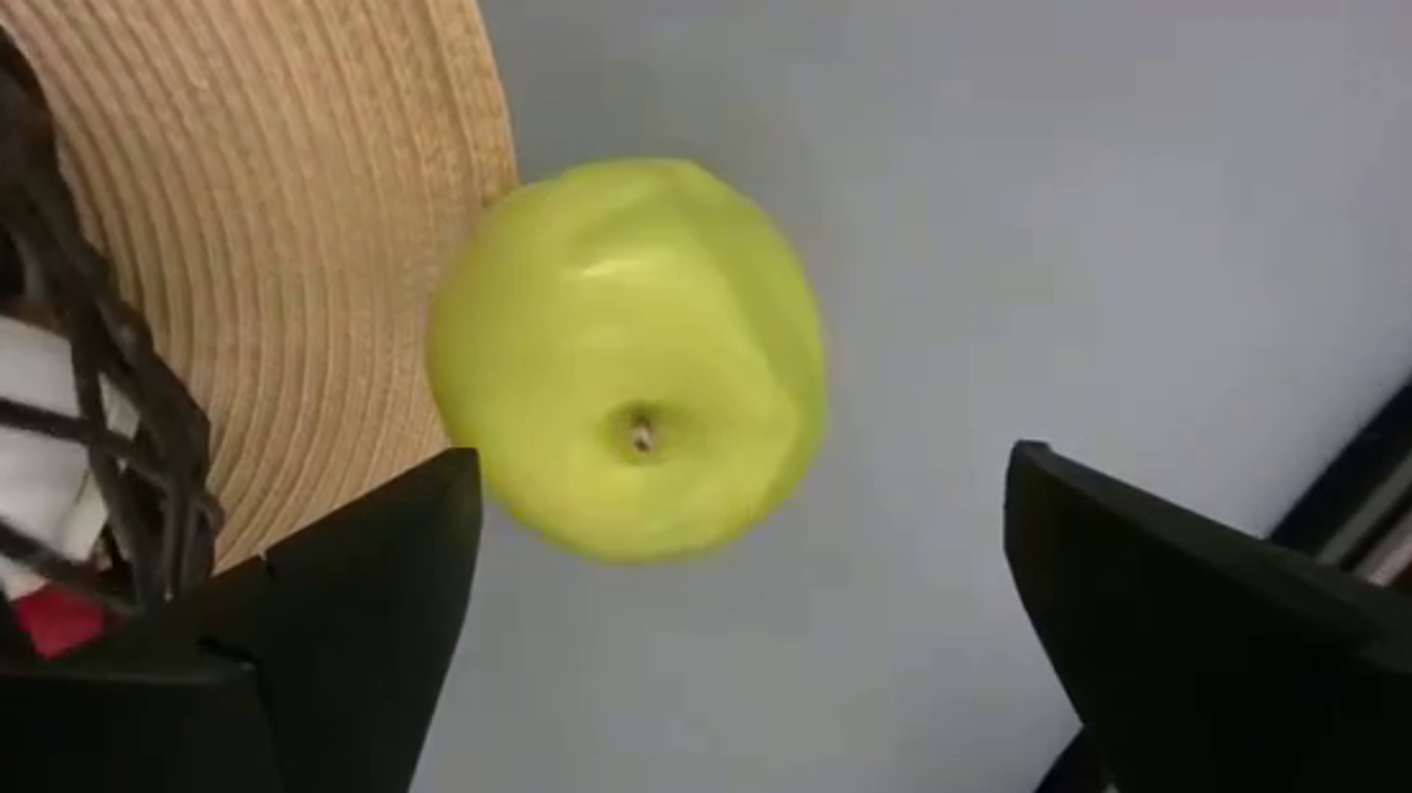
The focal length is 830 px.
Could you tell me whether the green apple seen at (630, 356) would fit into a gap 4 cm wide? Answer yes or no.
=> no
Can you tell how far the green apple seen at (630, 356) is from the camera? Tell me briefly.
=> 13.4 cm from the camera.
